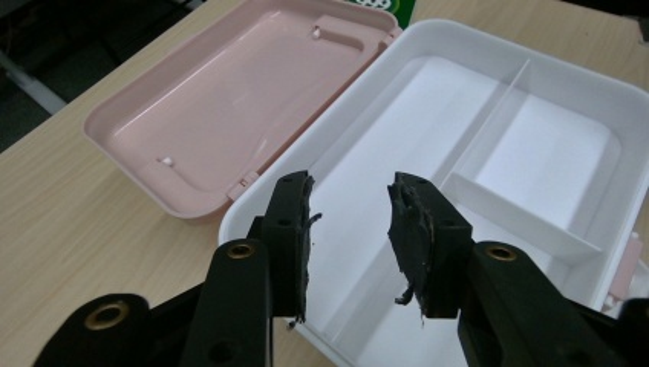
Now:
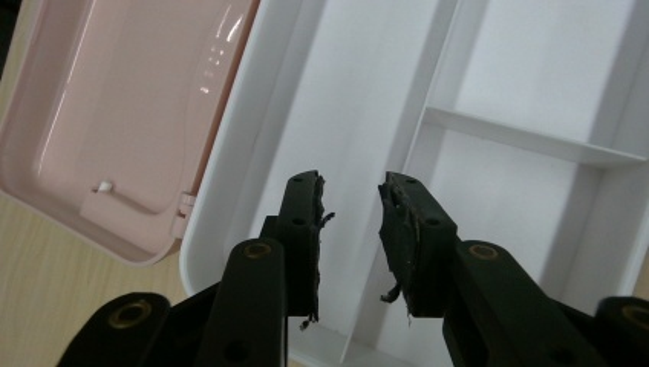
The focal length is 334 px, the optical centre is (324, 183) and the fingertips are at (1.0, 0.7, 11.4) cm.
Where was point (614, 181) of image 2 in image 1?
[577, 274]
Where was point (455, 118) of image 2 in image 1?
[471, 189]
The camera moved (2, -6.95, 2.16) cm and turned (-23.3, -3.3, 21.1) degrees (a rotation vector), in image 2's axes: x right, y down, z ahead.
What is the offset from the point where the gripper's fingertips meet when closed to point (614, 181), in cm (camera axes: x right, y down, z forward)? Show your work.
Match in image 1: (577, 274)
Lens distortion: small
With the camera's turn undone = (577, 274) rotated by (23.3, 3.3, -21.1) degrees = (608, 31)
Disparity in y = 31 - 181 = -150 px
Pixels from centre = 31 - 183 = -152 px
Depth = (focal length * move down - pixels from centre * move ahead) / disparity = (334 * (-6.95) - (-152) * 2.16) / (-150) = (-2321.3 - (-328.32)) / (-150) = -1992.98 / (-150) = 13.3 cm
Right of the camera: about 11.7 cm
Down from the camera: about -0.1 cm
From the fingertips = (right, down, depth) - fingertips = (11.7, -0.1, 13.3) - (1.0, 0.7, 11.4) = (10.7, -0.8, 1.9) cm
Between the fingers? no
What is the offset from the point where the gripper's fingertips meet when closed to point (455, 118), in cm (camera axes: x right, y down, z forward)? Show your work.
Match in image 1: (471, 189)
Lens distortion: small
With the camera's turn undone = (471, 189) rotated by (23.3, 3.3, -21.1) degrees = (477, -21)
Disparity in y = -21 - 118 = -139 px
Pixels from centre = -21 - 183 = -204 px
Depth = (focal length * move down - pixels from centre * move ahead) / disparity = (334 * (-6.95) - (-204) * 2.16) / (-139) = (-2321.3 - (-440.64)) / (-139) = -1880.66 / (-139) = 13.5 cm
Right of the camera = (x - centre x) * depth / focal length = (455 - 324) * 13.5 / 334 = 5.3 cm
Down from the camera = (y - centre y) * depth / focal length = (118 - 183) * 13.5 / 334 = -2.6 cm
From the fingertips = (right, down, depth) - fingertips = (5.3, -2.6, 13.5) - (1.0, 0.7, 11.4) = (4.3, -3.3, 2.1) cm
Between the fingers? no
